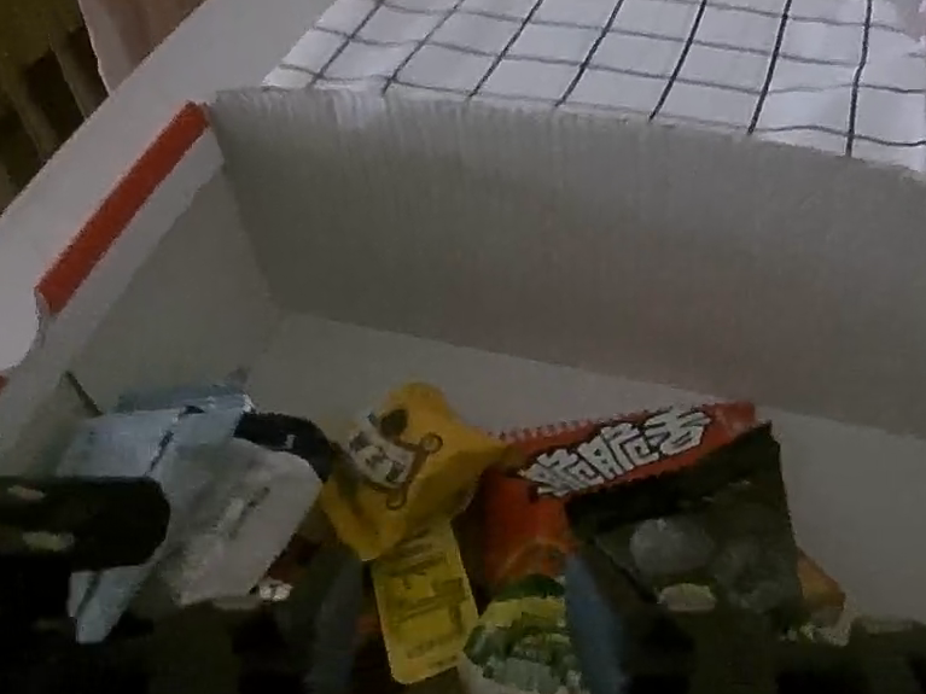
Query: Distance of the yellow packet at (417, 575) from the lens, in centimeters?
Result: Maybe 24.7 cm.
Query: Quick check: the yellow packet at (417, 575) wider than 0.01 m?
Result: Yes
